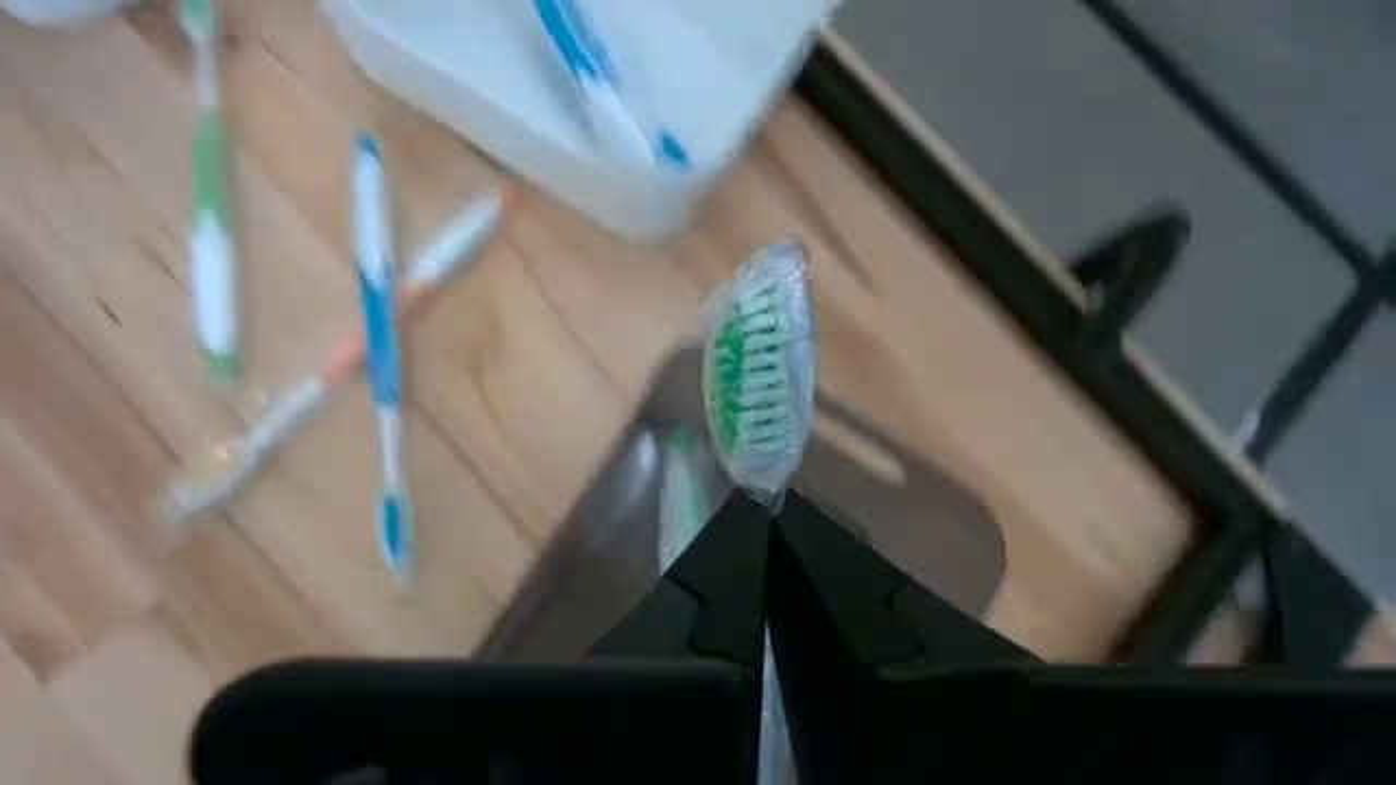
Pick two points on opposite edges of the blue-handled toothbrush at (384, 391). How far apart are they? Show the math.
Physical span ≈ 18.9 cm
Endpoints: (365, 135), (399, 586)
Apparent span = √((399 - 365)² + (586 - 135)²) = 452 px
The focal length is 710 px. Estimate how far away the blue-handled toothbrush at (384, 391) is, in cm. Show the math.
Distance from the camera = focal length · physical span / apparent span = 710 · 18.9 / 452 = 29.7 cm
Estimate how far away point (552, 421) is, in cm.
30.3
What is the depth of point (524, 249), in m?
0.32
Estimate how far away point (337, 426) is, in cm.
28.6
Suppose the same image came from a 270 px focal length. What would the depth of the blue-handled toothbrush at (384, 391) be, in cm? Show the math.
Distance from the camera = focal length · physical span / apparent span = 270 · 18.9 / 452 = 11.3 cm
